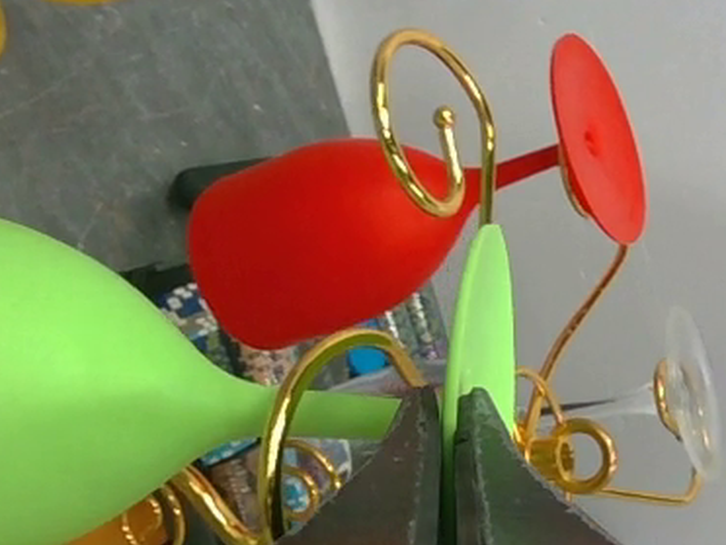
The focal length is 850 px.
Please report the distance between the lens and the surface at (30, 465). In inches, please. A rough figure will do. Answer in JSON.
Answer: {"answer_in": 6}
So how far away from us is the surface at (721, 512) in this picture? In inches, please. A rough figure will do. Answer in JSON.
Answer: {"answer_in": 28}
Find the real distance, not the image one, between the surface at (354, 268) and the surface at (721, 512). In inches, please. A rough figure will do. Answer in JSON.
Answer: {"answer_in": 22}
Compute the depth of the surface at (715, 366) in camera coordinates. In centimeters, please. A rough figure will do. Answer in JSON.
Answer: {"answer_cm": 70}
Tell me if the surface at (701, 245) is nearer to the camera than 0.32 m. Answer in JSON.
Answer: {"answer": false}
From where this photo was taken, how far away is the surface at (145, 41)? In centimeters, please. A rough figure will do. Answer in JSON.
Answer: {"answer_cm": 61}
